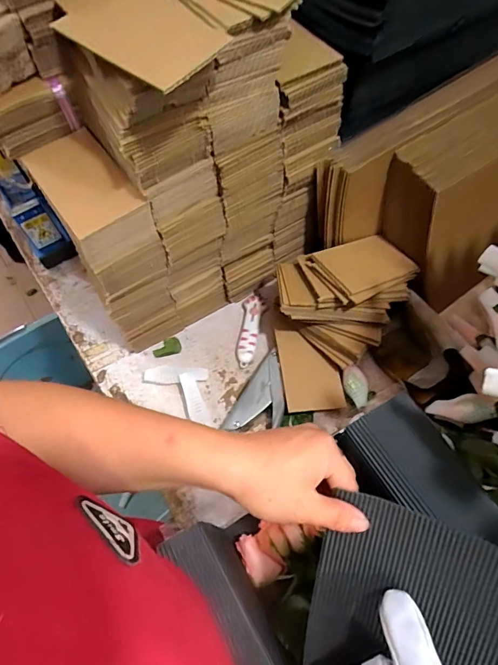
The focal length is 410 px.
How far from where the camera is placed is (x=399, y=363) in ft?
1.82

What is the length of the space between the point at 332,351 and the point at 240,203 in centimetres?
23.1

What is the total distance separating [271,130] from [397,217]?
225mm

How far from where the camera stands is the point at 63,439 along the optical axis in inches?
11.34

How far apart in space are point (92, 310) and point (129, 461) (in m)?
0.43

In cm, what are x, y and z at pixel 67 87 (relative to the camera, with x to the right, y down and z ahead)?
(-19.6, -26.3, 44.3)

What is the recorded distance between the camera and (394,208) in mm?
563

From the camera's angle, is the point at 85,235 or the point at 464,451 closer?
the point at 85,235

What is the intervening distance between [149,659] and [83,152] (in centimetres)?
45.6

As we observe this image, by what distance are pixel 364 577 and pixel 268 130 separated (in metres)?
0.43

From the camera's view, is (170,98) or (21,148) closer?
(170,98)

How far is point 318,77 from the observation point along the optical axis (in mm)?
435

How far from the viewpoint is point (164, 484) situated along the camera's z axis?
0.999ft

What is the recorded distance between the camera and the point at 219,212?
48.5cm

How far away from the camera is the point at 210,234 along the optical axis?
1.657ft

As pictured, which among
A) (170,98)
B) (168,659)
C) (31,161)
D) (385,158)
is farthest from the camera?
(385,158)

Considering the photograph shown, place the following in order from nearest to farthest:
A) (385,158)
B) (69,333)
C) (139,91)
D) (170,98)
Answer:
(139,91)
(170,98)
(385,158)
(69,333)

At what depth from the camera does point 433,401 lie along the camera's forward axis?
530mm

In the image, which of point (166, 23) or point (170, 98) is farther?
point (166, 23)

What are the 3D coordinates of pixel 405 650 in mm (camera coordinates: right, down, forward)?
(99, 201, 260)

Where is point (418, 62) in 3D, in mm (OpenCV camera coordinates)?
(208, -329, 503)

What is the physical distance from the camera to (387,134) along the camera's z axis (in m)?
0.51

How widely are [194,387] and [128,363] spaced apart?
0.11 meters
